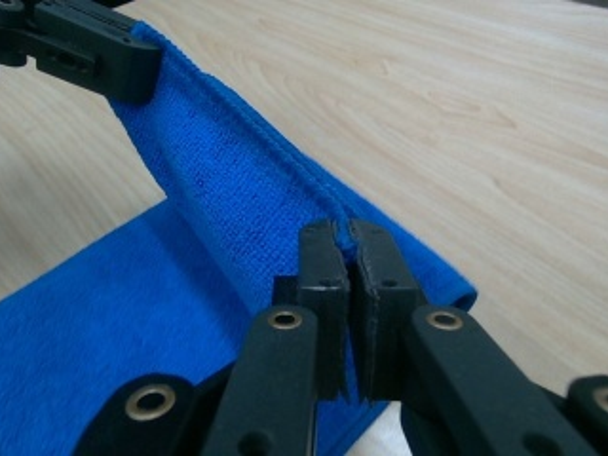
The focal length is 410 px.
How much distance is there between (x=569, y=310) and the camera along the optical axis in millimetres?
167

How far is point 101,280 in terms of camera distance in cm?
19.7

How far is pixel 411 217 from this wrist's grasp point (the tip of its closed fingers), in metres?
0.106

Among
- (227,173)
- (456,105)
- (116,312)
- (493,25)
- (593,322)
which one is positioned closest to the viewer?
(227,173)

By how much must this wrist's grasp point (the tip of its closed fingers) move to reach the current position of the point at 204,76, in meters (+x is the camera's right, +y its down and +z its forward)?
(-0.045, -0.064, 0.038)

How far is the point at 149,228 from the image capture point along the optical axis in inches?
8.50

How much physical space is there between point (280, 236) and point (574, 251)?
14.6cm

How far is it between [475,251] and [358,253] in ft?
0.388

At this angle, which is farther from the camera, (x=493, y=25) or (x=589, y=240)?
(x=493, y=25)

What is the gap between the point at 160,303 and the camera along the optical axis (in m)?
0.187

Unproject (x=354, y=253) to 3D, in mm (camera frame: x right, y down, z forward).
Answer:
(12, 6, 96)

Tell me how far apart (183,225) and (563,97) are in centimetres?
24.7

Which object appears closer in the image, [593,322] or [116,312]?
[593,322]

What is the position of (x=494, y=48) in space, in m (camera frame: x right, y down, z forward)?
(0.144, -0.136, 0.310)

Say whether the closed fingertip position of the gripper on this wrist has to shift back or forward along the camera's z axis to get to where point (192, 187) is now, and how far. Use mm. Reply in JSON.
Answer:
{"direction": "forward", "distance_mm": 38}

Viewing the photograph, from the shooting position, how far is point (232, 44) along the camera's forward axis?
0.355 meters

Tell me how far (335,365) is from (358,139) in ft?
0.638

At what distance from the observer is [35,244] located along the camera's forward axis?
8.71 inches

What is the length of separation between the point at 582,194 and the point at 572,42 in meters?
0.166

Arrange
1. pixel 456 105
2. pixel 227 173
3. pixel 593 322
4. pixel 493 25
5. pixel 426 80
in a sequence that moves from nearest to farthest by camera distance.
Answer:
pixel 227 173 → pixel 593 322 → pixel 456 105 → pixel 426 80 → pixel 493 25

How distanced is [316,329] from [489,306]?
0.426 ft

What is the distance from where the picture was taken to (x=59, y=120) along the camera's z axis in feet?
0.990

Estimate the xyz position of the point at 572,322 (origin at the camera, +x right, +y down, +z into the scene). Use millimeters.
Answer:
(108, 38, 164)

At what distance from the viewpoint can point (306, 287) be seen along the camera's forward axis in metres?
0.076

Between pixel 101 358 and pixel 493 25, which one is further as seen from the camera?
pixel 493 25

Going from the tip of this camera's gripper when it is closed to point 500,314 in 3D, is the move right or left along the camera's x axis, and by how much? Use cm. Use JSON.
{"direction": "right", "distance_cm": 7.2}

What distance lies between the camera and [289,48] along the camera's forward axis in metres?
0.341
